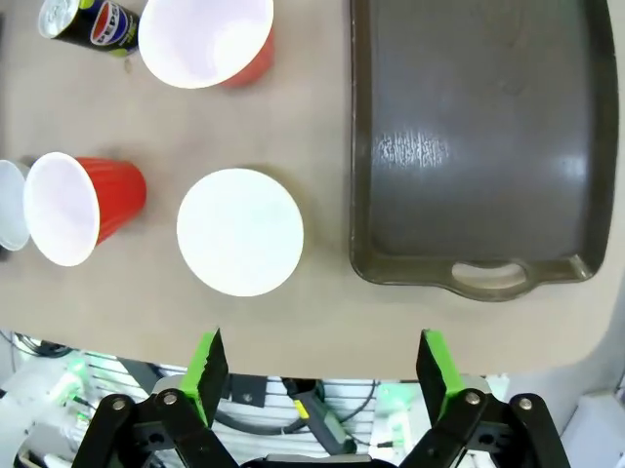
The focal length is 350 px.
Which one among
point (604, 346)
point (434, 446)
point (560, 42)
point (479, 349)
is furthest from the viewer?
point (604, 346)

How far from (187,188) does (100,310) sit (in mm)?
214

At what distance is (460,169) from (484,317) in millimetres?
167

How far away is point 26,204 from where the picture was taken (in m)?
0.245

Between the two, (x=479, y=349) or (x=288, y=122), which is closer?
(x=288, y=122)

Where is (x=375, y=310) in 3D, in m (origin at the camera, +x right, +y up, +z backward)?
(0.061, -0.072, -0.363)

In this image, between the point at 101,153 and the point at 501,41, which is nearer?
the point at 501,41

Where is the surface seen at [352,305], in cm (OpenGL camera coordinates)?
(3.6, -6.7, -36.3)

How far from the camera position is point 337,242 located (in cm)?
34.5

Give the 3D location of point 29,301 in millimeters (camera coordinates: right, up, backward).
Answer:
(-435, -91, -405)

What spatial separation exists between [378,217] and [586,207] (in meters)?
0.240

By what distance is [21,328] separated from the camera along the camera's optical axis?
424mm

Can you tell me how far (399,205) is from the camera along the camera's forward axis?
0.327 meters

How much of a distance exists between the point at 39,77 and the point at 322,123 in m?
0.367

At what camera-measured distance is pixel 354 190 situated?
30.4 cm

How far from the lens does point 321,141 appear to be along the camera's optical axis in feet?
1.044

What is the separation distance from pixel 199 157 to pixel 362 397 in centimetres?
46.9

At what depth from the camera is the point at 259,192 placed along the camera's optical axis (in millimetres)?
293

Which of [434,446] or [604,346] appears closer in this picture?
[434,446]

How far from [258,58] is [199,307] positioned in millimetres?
270

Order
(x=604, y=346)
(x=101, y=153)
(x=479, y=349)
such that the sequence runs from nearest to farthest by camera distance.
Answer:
1. (x=101, y=153)
2. (x=479, y=349)
3. (x=604, y=346)

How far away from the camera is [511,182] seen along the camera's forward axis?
31.1cm

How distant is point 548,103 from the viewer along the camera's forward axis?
0.283m
